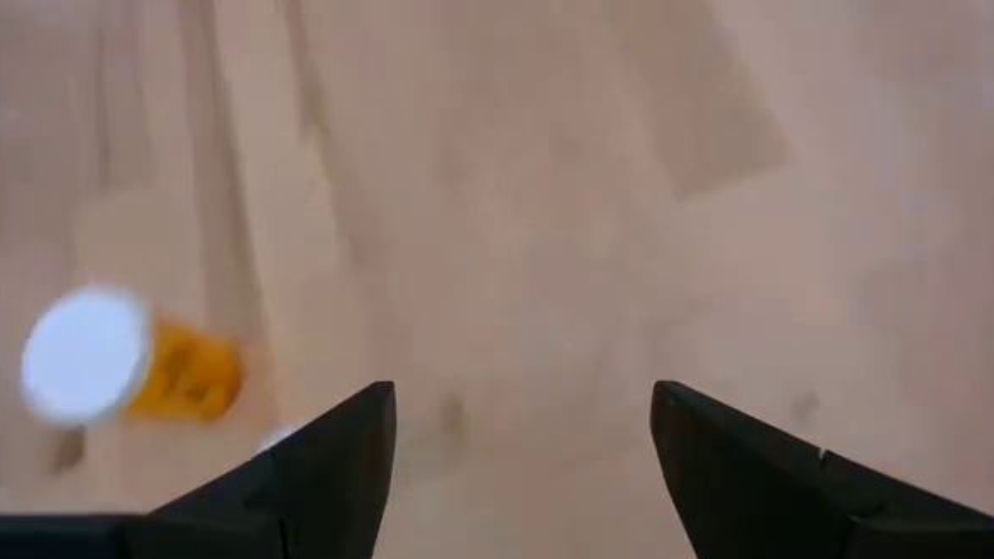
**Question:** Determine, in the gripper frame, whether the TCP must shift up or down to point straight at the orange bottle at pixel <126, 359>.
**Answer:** It's down in the gripper's frame.

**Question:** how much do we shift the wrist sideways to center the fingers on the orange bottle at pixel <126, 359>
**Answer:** Roughly 0.12 m left.

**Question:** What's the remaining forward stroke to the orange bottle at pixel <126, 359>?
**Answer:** 0.06 m.

